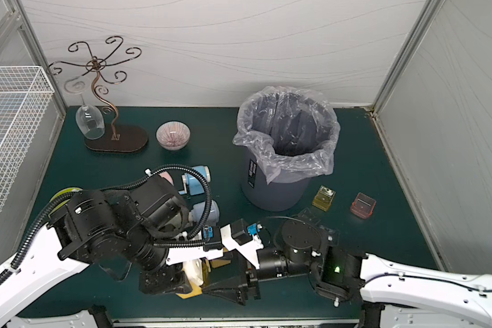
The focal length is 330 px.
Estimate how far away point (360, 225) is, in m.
0.962
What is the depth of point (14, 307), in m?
0.402
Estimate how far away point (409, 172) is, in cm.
110.1
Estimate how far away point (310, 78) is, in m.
1.168
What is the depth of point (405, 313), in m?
0.614
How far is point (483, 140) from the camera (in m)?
0.798
